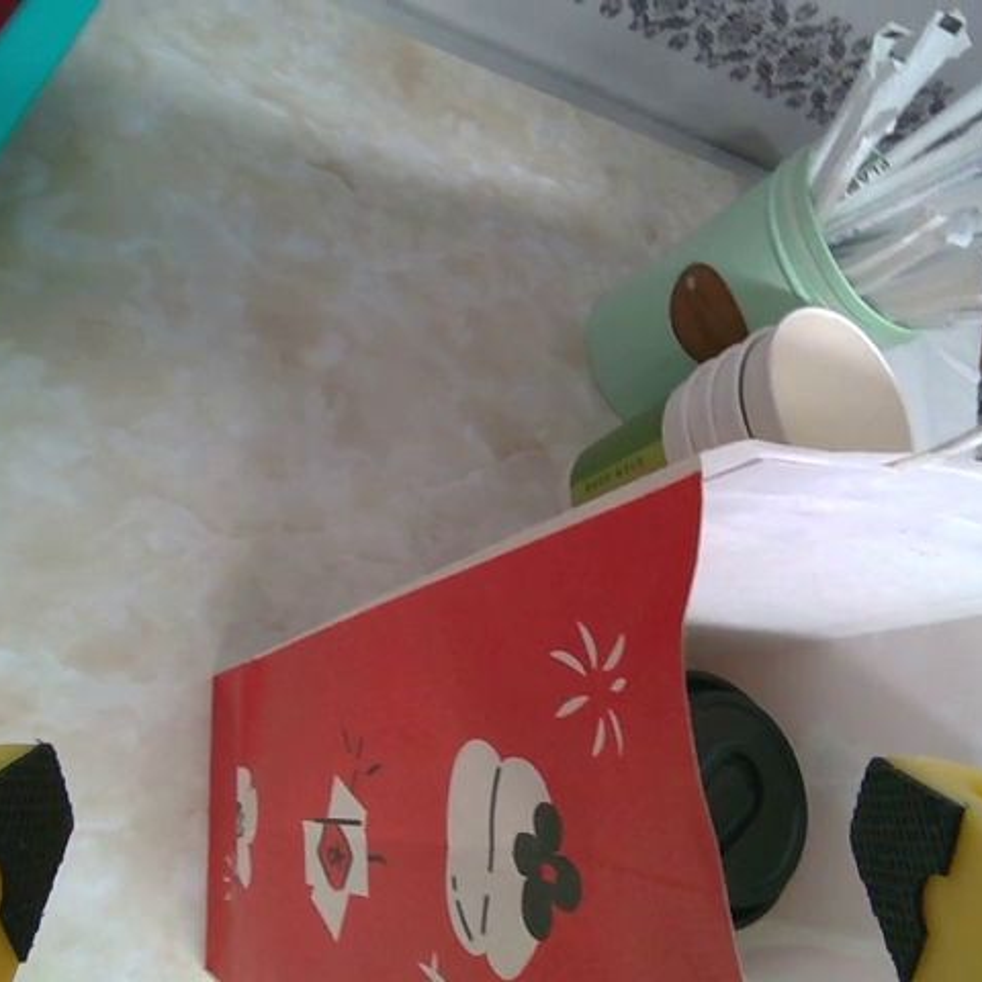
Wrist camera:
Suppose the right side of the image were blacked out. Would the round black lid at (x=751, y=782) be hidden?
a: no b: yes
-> b
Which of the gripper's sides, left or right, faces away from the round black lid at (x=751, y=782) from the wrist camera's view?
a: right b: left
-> b
